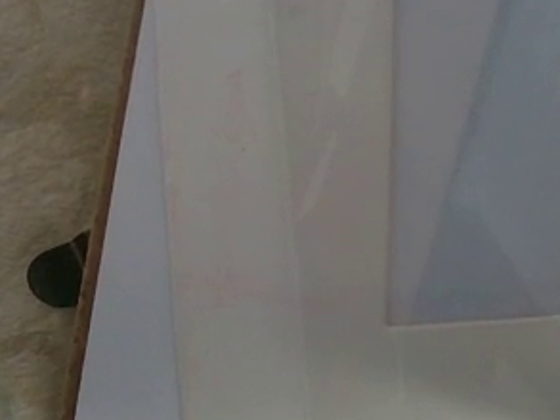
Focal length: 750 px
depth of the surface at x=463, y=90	0.094 metres
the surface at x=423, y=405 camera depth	0.101 metres
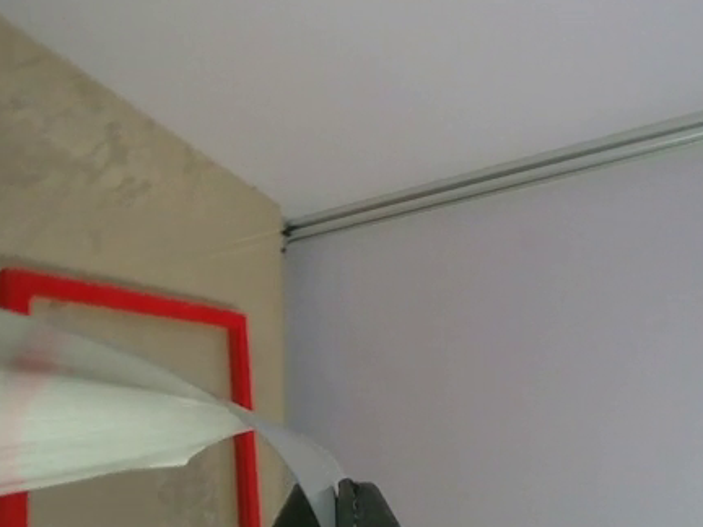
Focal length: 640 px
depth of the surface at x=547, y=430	0.784 metres
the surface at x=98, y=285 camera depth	0.605 metres
